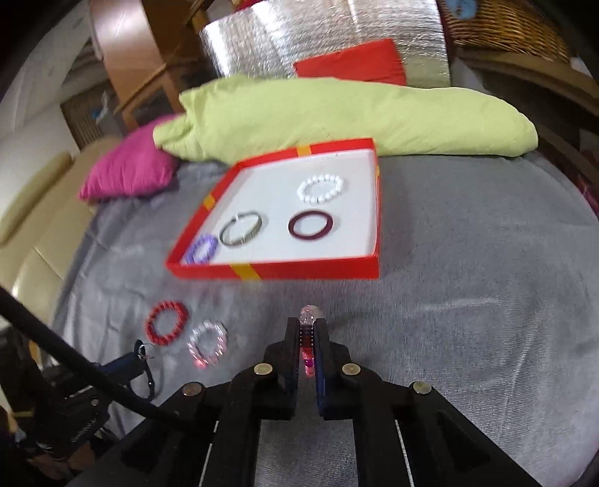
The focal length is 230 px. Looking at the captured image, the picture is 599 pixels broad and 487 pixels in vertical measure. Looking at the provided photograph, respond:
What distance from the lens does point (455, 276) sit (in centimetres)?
17.4

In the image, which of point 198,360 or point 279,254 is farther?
point 279,254

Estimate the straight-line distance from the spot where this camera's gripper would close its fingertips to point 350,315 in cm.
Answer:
6.5

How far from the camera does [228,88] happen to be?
438 millimetres

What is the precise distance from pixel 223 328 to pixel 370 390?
0.573 ft

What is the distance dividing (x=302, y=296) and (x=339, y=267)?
0.140 ft

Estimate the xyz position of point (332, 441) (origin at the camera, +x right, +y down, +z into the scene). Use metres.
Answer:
(0.020, 0.121, 0.123)

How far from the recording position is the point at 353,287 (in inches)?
7.80

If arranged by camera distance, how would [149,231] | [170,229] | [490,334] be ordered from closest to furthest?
[490,334] → [170,229] → [149,231]

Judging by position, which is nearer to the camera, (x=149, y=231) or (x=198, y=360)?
(x=198, y=360)

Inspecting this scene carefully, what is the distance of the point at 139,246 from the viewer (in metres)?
0.388

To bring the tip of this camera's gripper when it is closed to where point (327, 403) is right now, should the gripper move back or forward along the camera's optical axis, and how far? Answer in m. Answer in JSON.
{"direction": "back", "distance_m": 0.066}

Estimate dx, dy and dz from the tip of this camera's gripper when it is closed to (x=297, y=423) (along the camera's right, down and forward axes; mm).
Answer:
(-5, 78, 8)

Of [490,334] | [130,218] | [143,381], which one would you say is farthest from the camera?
[130,218]

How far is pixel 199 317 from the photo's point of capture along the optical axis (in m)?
0.225

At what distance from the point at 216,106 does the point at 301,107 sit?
202mm

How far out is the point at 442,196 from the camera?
0.244 metres

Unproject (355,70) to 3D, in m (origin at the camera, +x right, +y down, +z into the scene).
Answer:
(0.187, -0.699, 0.597)

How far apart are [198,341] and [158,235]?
0.958 feet

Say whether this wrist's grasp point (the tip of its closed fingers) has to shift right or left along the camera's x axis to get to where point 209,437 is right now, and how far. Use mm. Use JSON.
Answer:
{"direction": "left", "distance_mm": 31}

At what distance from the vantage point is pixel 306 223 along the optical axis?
263 mm

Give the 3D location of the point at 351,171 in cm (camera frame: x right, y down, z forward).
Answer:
(7.1, -13.7, 31.7)

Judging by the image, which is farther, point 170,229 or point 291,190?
point 170,229

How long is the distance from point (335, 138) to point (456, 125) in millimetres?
218

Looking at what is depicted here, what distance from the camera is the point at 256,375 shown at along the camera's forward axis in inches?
2.76

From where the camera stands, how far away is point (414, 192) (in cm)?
26.1

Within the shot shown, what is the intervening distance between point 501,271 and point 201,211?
1.327ft
